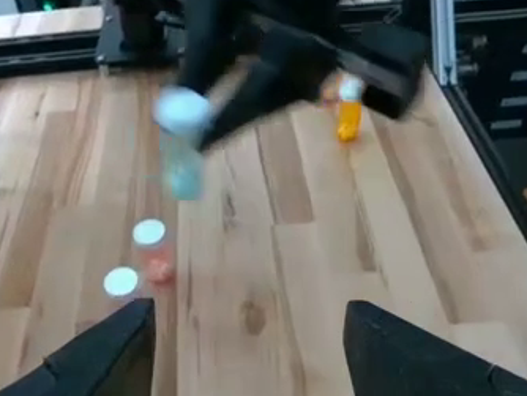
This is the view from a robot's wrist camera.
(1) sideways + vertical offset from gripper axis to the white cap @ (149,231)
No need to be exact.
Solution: Move 64 mm left and 83 mm down.
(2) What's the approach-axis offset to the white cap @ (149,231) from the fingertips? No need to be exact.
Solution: The white cap @ (149,231) is 298 mm ahead.
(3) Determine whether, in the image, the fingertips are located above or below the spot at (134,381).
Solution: In the image, the fingertips are above the spot at (134,381).
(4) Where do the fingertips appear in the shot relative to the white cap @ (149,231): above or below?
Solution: The fingertips appear below the white cap @ (149,231) in the shot.
